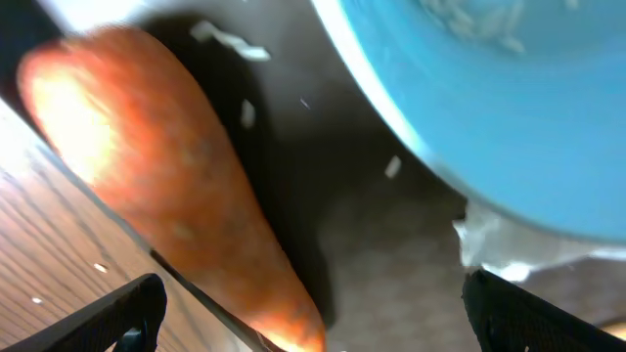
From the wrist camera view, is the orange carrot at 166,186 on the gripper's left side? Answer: yes
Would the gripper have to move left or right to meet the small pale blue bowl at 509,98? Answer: right
